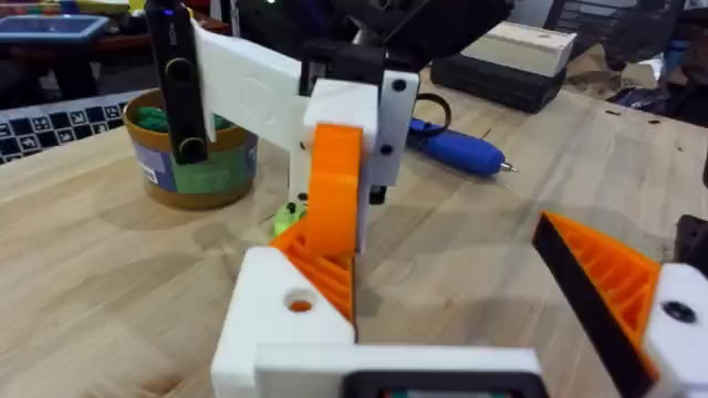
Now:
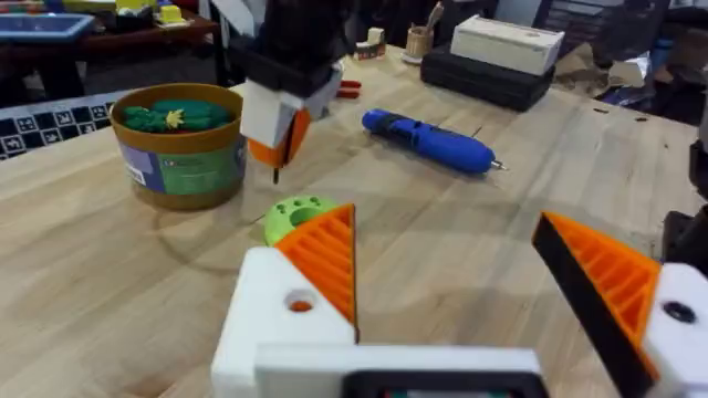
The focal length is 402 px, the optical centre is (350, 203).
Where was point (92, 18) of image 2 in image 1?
[106, 19]
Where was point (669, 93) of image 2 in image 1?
[684, 95]
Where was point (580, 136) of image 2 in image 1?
[591, 138]
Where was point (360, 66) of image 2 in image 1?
hidden
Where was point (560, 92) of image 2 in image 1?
[571, 94]
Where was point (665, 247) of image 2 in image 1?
[678, 250]
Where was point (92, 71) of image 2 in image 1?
[105, 71]
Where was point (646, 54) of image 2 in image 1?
[660, 56]
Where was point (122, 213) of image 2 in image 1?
[134, 212]
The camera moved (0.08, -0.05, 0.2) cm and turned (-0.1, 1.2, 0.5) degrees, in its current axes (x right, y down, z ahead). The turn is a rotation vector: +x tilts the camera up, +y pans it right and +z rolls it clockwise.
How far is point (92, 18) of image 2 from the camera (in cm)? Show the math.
Match in image 1: (106, 19)
Lens distortion: small
Without the rotation = (106, 19) rotated by (0.1, -1.2, -0.5) degrees = (92, 18)
Disparity in x = 92 - 92 = 0 px, too small to triangulate
Depth ~ 127.3 cm
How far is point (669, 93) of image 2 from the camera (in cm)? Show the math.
Match in image 1: (684, 95)
Lens distortion: small
Without the rotation = (684, 95) rotated by (0.1, -1.2, -0.5) degrees = (669, 93)
Disparity in x = 669 - 669 = 0 px, too small to triangulate
Depth ~ 120.9 cm
